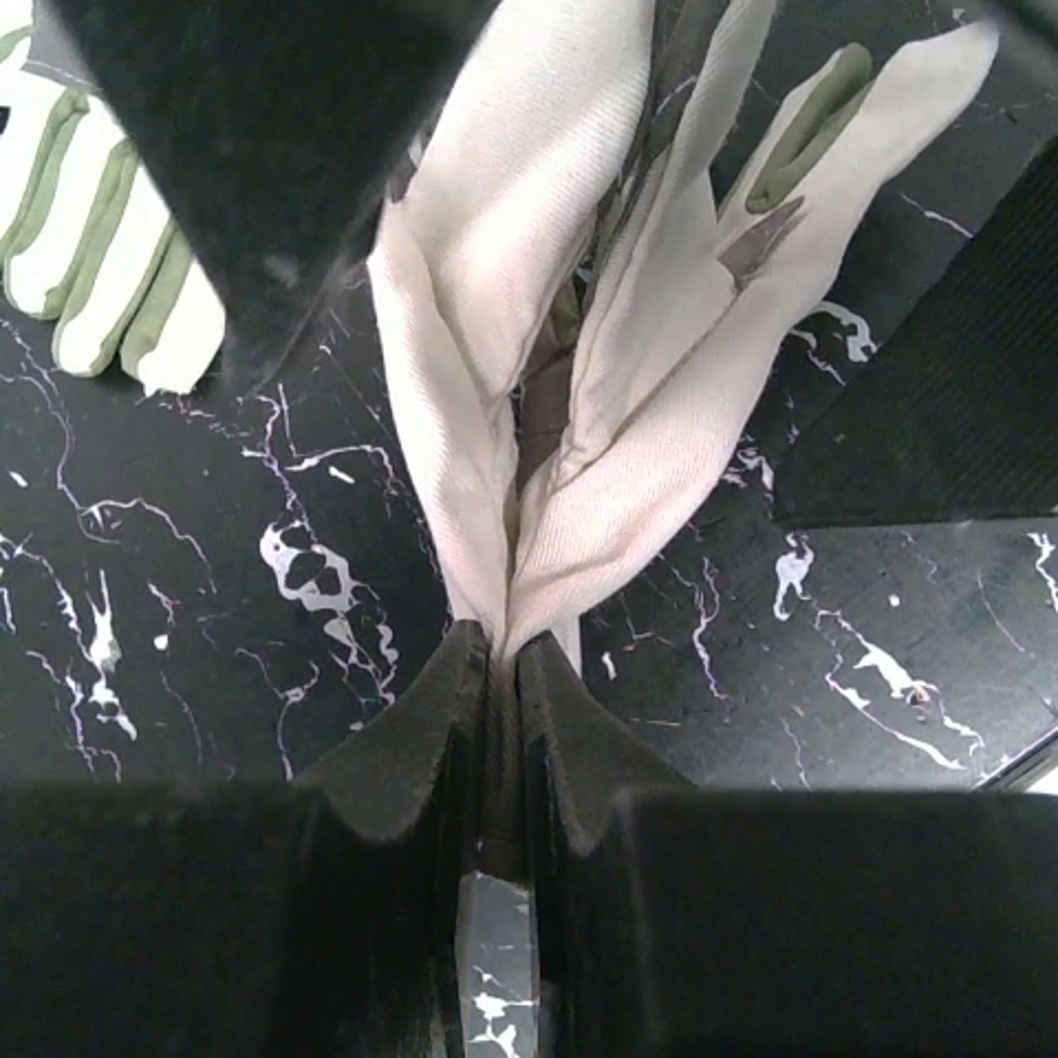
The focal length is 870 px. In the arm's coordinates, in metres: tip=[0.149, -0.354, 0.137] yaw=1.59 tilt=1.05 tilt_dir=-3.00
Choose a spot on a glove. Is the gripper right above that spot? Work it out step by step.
Glove: at (67, 214)
Spot straight below the gripper: (594, 662)
Error right in the image ≈ -0.203 m
Error up in the image ≈ 0.172 m
Image right, in the arm's axes = (cos(yaw), sin(yaw)) = (cos(1.59), sin(1.59)) = (-0.019, 1.000)
Image up, in the arm's axes = (-sin(yaw), cos(yaw)) = (-1.000, -0.019)
Move = error right * image right + error up * image up = -0.203 * (-0.019, 1.000) + 0.172 * (-1.000, -0.019) = (-0.168, -0.206) m
Goal = tip + move = (0.149, -0.354) + (-0.168, -0.206) = (-0.019, -0.560) m
Distance to move = sqrt((-0.168)^2 + (-0.206)^2) = 0.266 m
Lined up (within 0.02 m)? 0.266 >= 0.02, so no
